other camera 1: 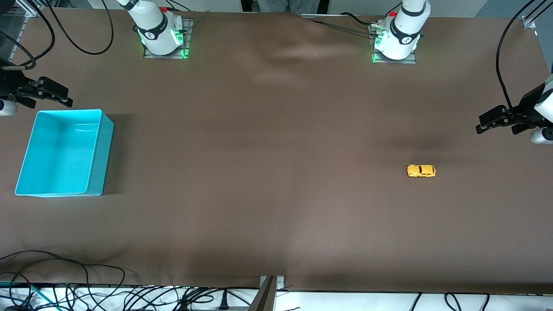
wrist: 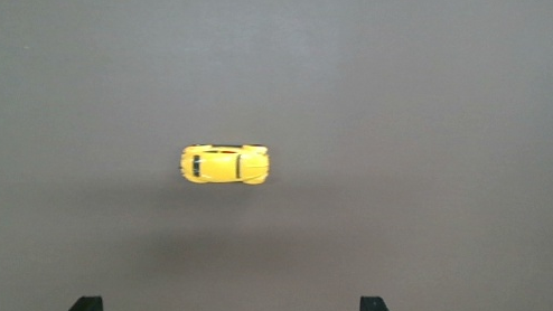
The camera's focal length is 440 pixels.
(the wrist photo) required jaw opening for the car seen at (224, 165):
44 mm.
